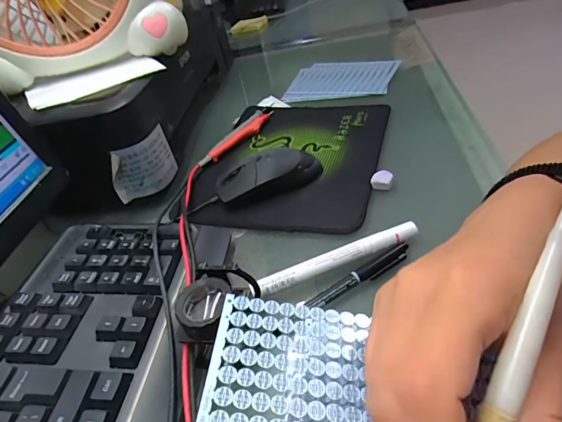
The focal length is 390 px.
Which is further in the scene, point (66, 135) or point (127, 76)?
point (127, 76)

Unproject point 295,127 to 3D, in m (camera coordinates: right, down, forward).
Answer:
(0.019, -0.112, 0.526)

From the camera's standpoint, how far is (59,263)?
334 mm

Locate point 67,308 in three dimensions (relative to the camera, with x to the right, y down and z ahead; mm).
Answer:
(-159, 72, 292)

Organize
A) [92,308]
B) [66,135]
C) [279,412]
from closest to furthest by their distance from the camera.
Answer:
[279,412] < [92,308] < [66,135]

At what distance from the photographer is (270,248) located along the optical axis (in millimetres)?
361

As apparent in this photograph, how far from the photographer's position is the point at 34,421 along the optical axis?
8.99 inches

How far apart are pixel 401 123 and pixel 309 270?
10.31 inches

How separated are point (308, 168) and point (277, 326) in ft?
0.791

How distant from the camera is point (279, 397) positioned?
17.5 cm

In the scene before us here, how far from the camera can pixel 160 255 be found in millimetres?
325

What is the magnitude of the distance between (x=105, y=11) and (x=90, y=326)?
327mm

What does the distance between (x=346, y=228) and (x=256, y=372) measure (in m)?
0.189

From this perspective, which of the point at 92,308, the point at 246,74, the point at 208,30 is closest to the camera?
the point at 92,308

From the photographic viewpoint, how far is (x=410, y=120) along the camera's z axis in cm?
47.9

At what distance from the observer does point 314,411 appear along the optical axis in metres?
0.173

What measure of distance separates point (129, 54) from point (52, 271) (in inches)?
10.60

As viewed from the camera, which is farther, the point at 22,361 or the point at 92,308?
the point at 92,308

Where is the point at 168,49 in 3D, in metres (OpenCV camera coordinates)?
(-0.132, -0.189, 0.457)

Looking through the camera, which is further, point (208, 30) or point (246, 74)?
point (246, 74)

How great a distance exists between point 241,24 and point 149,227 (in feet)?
2.529

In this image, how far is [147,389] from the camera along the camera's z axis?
24.7 centimetres

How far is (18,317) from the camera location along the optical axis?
288 mm
